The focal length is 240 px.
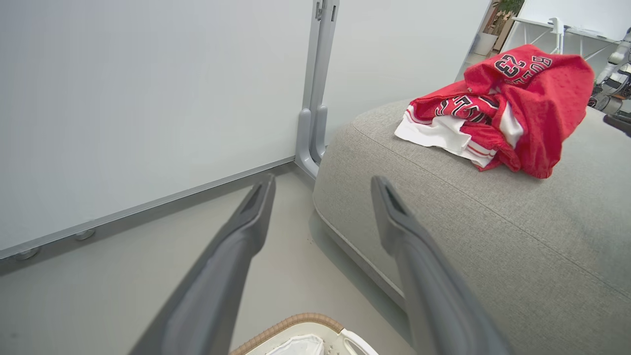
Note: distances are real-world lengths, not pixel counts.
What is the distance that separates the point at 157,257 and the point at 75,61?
408mm

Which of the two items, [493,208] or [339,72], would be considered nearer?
[493,208]

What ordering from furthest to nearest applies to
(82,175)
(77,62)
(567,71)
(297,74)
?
(297,74)
(82,175)
(77,62)
(567,71)

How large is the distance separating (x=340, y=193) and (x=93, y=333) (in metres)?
0.524

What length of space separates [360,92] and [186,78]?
56.1 cm

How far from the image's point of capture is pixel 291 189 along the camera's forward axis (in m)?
0.800

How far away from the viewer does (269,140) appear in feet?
2.317

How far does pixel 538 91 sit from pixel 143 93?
0.637 metres

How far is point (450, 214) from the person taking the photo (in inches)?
13.26

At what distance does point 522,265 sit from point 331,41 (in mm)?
636

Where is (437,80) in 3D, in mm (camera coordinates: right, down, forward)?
(567, -509, 1116)

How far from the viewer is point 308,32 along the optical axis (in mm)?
585

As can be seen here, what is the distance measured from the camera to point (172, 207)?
2.164ft

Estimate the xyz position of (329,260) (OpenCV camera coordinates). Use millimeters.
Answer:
(32, 184, 612)

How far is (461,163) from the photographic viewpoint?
358mm

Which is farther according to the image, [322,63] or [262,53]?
[322,63]

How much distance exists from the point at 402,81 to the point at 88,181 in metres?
1.026

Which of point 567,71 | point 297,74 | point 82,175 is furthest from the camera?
point 297,74

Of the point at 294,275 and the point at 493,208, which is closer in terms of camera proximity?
the point at 493,208

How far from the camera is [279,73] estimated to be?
1.967ft

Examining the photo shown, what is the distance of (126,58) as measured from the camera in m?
0.398

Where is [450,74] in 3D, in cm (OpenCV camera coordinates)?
(65.7, -56.3, 115.9)

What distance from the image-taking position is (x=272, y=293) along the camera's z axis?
52.4cm
